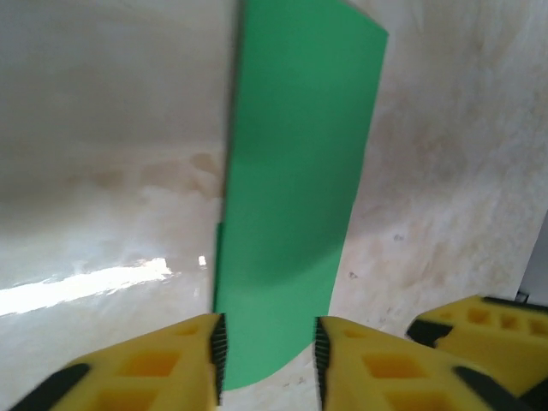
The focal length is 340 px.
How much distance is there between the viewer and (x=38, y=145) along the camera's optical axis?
0.102m

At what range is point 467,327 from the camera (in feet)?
0.486

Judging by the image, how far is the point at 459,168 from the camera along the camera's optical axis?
286mm

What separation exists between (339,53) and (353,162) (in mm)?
61

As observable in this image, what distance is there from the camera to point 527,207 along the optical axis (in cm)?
45.3

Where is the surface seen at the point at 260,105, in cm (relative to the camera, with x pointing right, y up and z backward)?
(-0.3, 4.5, -14.7)

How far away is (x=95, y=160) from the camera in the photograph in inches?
4.46

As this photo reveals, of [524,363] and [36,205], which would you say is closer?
[36,205]

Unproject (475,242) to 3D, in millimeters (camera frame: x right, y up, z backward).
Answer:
(229, -38, -369)

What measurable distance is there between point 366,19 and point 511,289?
557 millimetres

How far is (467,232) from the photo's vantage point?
34.3cm

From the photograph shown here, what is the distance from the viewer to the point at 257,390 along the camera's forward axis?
0.206 m

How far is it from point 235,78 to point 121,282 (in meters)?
0.093

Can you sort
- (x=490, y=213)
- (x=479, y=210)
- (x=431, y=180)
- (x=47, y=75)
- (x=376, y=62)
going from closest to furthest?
(x=47, y=75) → (x=376, y=62) → (x=431, y=180) → (x=479, y=210) → (x=490, y=213)

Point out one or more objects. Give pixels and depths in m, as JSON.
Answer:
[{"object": "green paper", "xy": [291, 187], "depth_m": 0.172}]

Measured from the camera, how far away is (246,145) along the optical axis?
14.8cm

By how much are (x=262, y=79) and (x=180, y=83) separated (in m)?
0.037

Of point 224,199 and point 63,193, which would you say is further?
point 224,199
